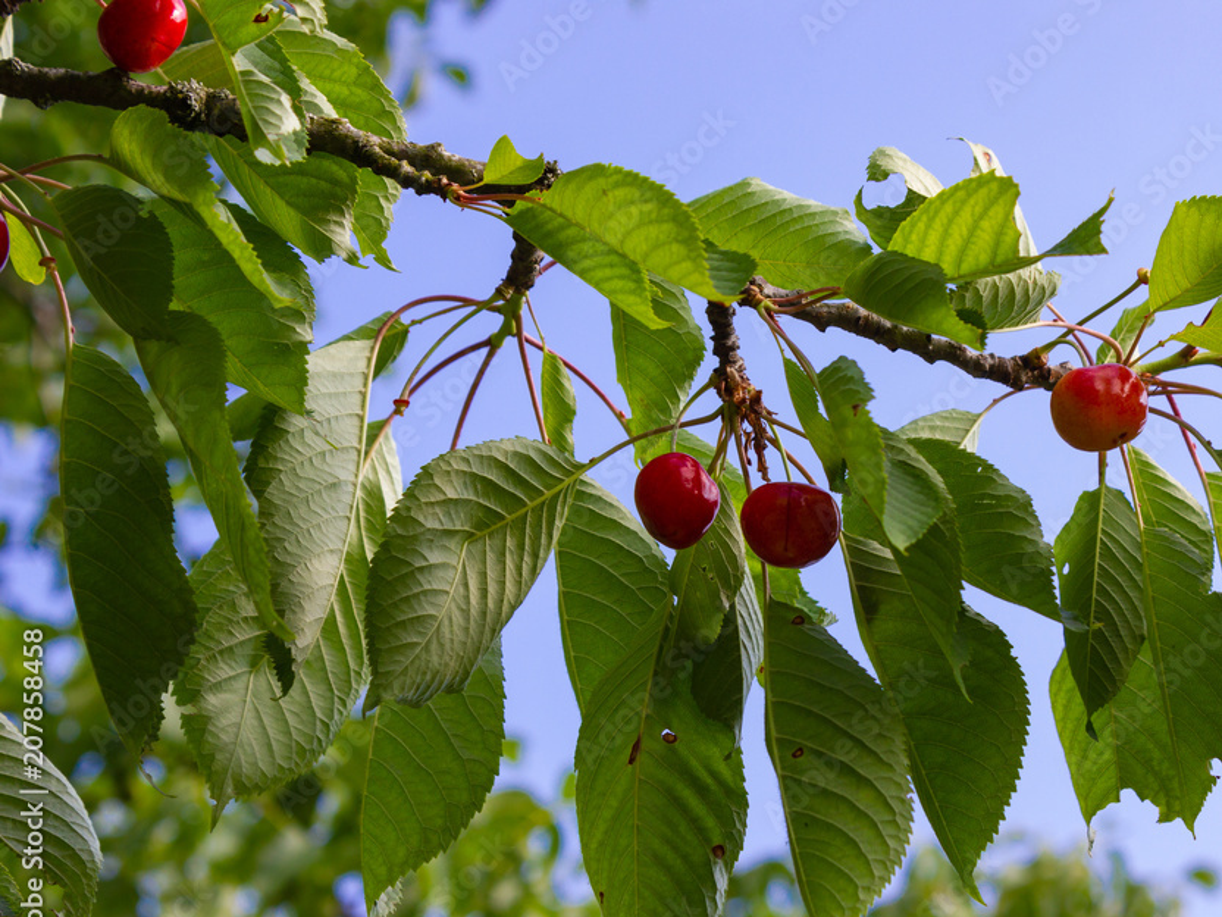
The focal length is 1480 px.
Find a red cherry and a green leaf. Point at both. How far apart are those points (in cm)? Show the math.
Red cherry: pixel (790, 523), depth ≈ 34.4 cm
Green leaf: pixel (122, 544), depth ≈ 31.8 cm
Offset in the image plane ≈ 14.4 cm
Depth offset = 34.4 − 31.8 = 2.6 cm
Distance = √(offset in the image plane² + depth offset²) = √(14.4² + 2.6²) = 14.6 cm
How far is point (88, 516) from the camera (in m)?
0.317
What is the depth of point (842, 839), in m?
0.342
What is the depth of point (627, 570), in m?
0.376
